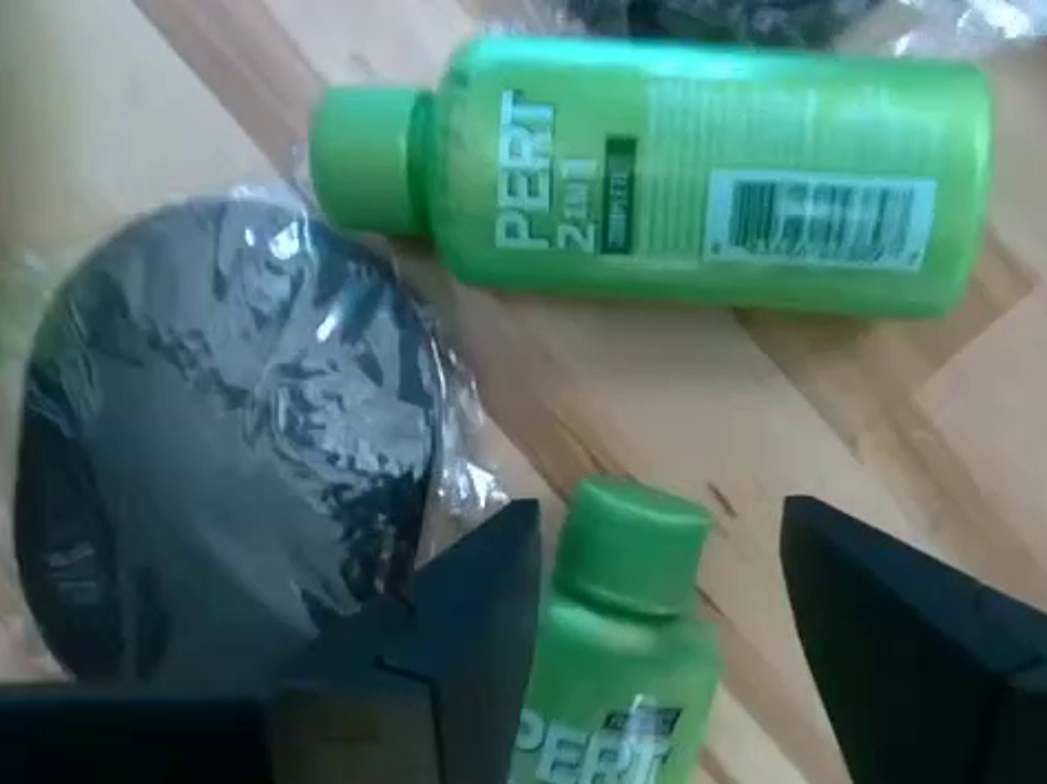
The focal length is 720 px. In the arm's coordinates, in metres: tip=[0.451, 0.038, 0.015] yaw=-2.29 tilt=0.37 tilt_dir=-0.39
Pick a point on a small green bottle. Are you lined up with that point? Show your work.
Small green bottle: pixel (614, 643)
Going straight down, the gripper lands at: (674, 520)
Offset right in the image ≈ -0.009 m
Offset up in the image ≈ -0.017 m
Image right, in the arm's axes = (cos(yaw), sin(yaw)) = (cos(-2.29), sin(-2.29)) = (-0.659, -0.752)
Image up, in the arm's axes = (-sin(yaw), cos(yaw)) = (0.752, -0.659)
Move = offset right · image right + offset up · image up = -0.009 · (-0.659, -0.752) + (-0.017) · (0.752, -0.659) = (-0.007, 0.018) m
Goal = tip + move = (0.451, 0.038) + (-0.007, 0.018) = (0.444, 0.056) m
Distance to move = √((-0.007)² + 0.018²) = 0.019 m
Lined up (within 0.02 m)? 0.019 < 0.02, so yes
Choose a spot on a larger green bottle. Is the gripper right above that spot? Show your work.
Larger green bottle: pixel (682, 164)
Going straight down, the gripper lands at: (674, 520)
Offset right in the image ≈ 0.001 m
Offset up in the image ≈ 0.053 m
Image right, in the arm's axes = (cos(yaw), sin(yaw)) = (cos(-2.29), sin(-2.29)) = (-0.659, -0.752)
Image up, in the arm's axes = (-sin(yaw), cos(yaw)) = (0.752, -0.659)
Move = offset right · image right + offset up · image up = 0.001 · (-0.659, -0.752) + 0.053 · (0.752, -0.659) = (0.039, -0.036) m
Goal = tip + move = (0.451, 0.038) + (0.039, -0.036) = (0.490, 0.002) m
Distance to move = √(0.039² + (-0.036)²) = 0.053 m
Lined up (within 0.02 m)? 0.053 ≥ 0.02, so no
